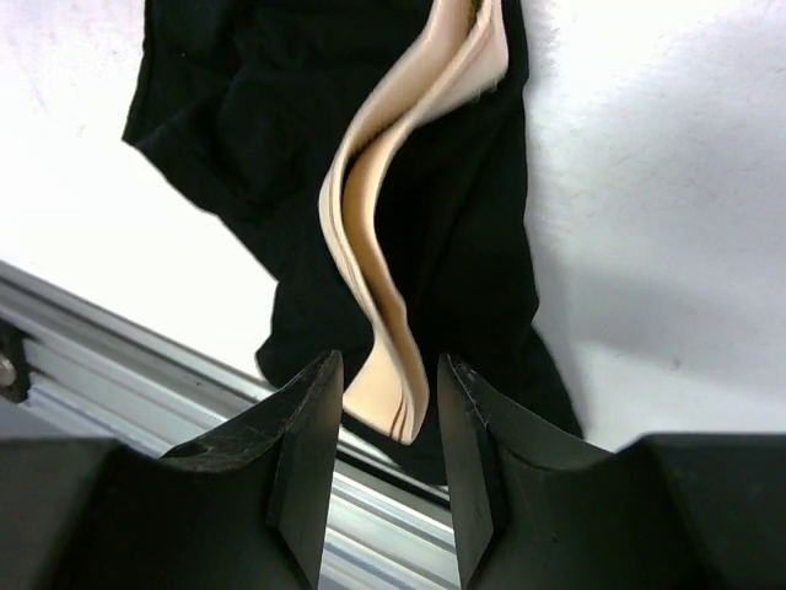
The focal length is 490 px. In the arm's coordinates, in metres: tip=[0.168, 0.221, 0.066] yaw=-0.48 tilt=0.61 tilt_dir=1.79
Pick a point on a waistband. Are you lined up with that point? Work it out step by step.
Waistband: pixel (391, 307)
Where the gripper would land if lowered straight down: (400, 332)
Error right in the picture ≈ -0.002 m
Error up in the picture ≈ 0.009 m
Picture right, in the arm's axes = (cos(yaw), sin(yaw)) = (cos(-0.48), sin(-0.48)) = (0.887, -0.462)
Picture up, in the arm's axes = (-sin(yaw), cos(yaw)) = (0.462, 0.887)
Move = error right × picture right + error up × picture up = -0.002 × (0.887, -0.462) + 0.009 × (0.462, 0.887) = (0.002, 0.009) m
Target = tip + move = (0.168, 0.221) + (0.002, 0.009) = (0.170, 0.230) m
Distance to move = √(0.002² + 0.009²) = 0.009 m
Lined up (within 0.02 m)? 0.009 < 0.02, so yes
